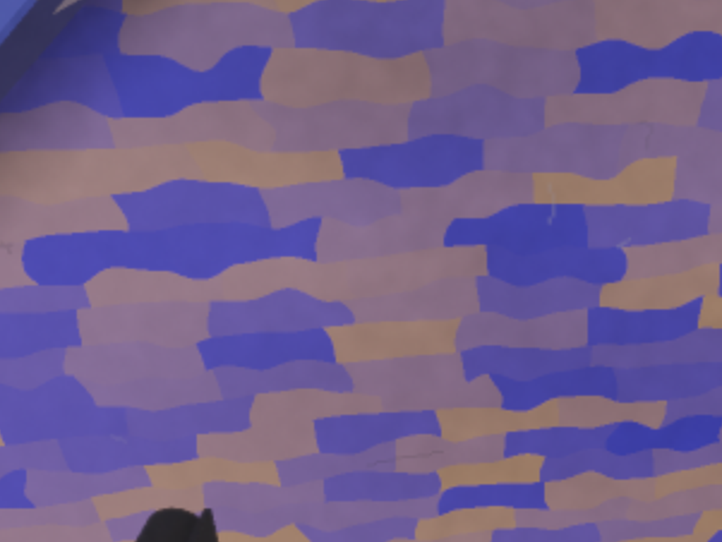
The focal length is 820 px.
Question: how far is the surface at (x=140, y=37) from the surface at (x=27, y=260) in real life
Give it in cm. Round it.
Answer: Looks like 5 centimetres.

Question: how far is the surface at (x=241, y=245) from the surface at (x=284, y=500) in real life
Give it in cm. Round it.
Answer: Looks like 7 centimetres.

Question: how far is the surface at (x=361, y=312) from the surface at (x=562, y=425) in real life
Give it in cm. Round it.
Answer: Looks like 6 centimetres.

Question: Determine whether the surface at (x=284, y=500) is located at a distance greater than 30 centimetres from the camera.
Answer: No.

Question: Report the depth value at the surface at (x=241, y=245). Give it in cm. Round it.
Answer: I'd estimate 18 centimetres.

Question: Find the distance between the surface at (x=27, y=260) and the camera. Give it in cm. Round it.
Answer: Depth: 18 centimetres.

